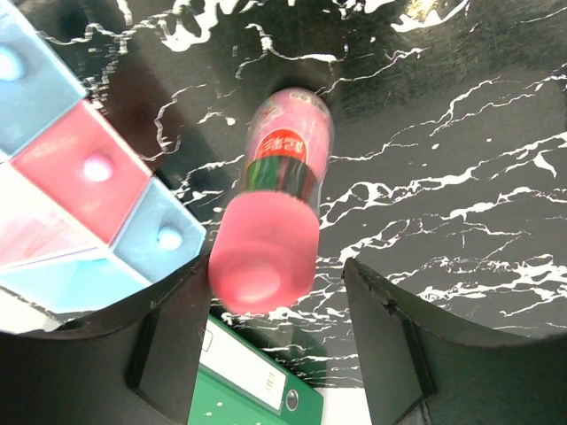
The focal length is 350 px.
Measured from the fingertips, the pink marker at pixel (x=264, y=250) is 27 millimeters away.
